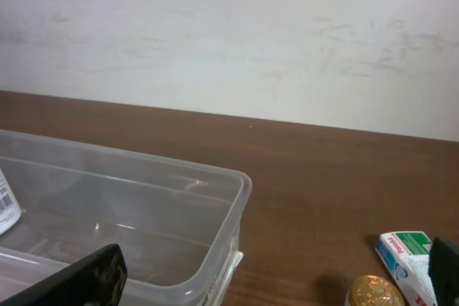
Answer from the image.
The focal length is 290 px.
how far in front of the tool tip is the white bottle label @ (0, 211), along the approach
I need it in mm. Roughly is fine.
183 millimeters
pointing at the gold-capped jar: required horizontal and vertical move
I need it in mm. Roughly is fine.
right by 82 millimeters and down by 121 millimeters
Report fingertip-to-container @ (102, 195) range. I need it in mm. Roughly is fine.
288 millimeters
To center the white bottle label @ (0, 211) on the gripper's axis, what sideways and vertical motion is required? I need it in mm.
left by 285 millimeters and down by 116 millimeters
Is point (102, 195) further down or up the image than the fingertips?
up
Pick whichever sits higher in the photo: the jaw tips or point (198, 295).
the jaw tips
